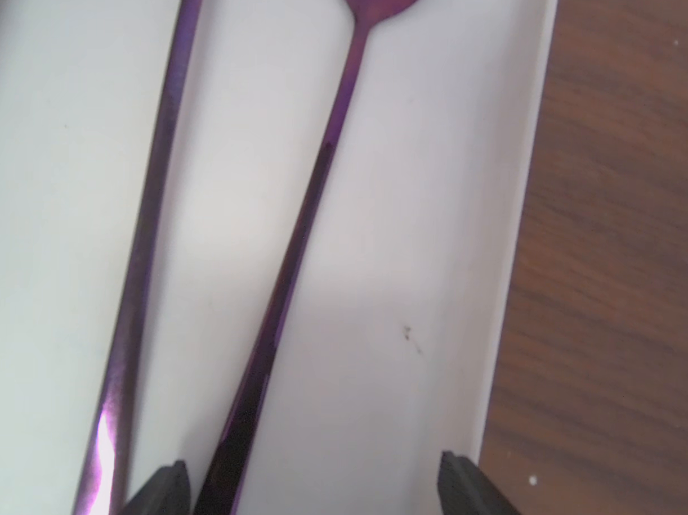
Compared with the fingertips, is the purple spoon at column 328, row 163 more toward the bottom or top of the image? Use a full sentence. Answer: The purple spoon at column 328, row 163 is nearer the top of the image than the fingertips.
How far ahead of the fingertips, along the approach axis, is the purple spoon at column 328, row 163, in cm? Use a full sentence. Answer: Looking down the gripper's axis, the fingertips are behind the purple spoon at column 328, row 163 by 4.5 cm.
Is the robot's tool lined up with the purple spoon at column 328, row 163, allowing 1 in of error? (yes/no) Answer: No.
